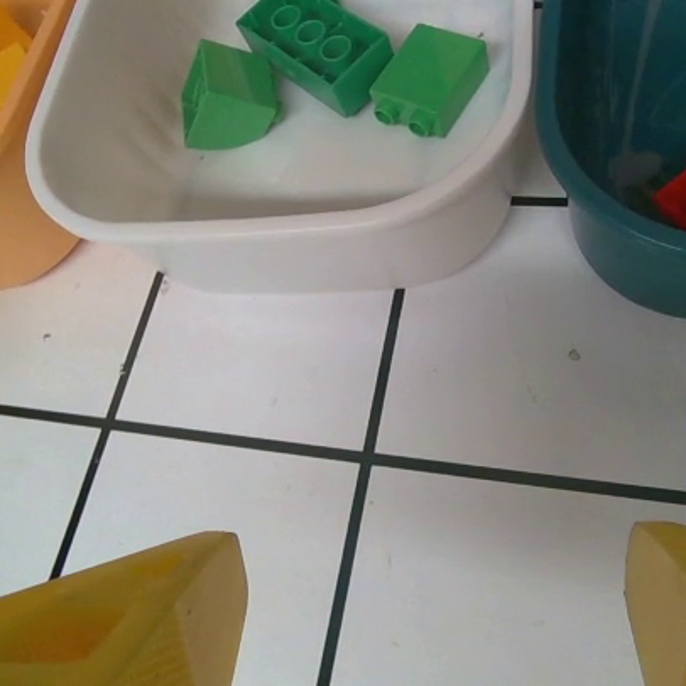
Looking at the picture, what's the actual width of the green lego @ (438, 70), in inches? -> Around 1.3 inches.
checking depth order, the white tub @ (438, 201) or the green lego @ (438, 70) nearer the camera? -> The white tub.
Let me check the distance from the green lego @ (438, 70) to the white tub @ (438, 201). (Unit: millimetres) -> Around 103 millimetres.
